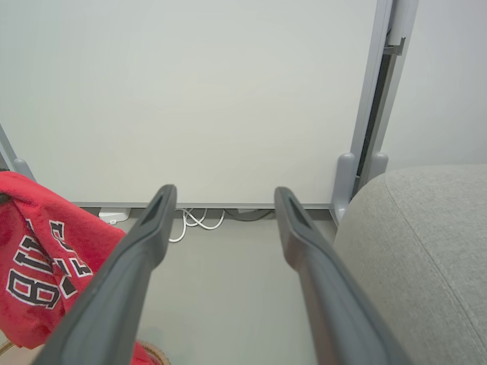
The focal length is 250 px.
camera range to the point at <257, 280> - 62.7cm
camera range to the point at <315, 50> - 53.3cm
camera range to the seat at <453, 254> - 24.1cm
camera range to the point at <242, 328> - 52.7cm
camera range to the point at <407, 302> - 24.4cm
